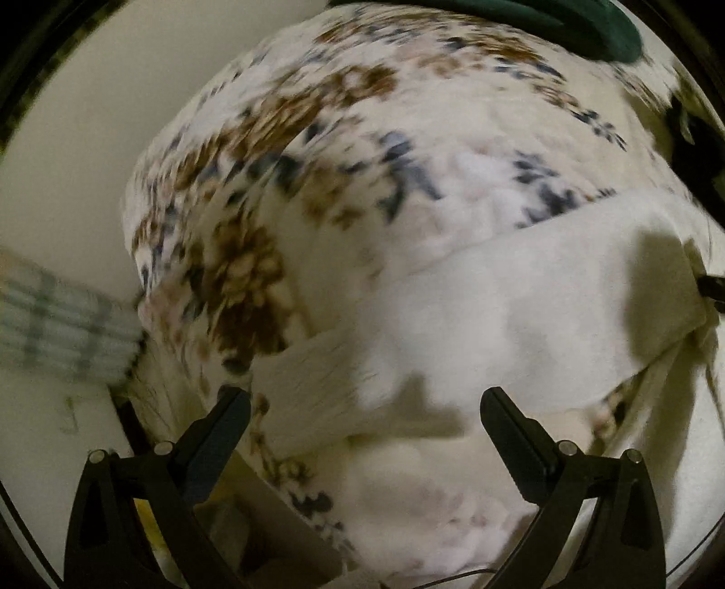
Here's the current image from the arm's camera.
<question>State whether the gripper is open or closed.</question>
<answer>The gripper is open.</answer>
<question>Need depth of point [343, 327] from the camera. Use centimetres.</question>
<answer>I'd estimate 20.4 cm.</answer>
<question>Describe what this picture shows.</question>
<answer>A wide-angle view past two black gripper fingers shows a pale fabric item lying on a floral-patterned cloth surface, with a plaid cloth off to the left.</answer>
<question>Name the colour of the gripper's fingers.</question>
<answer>The gripper's fingers are black.</answer>
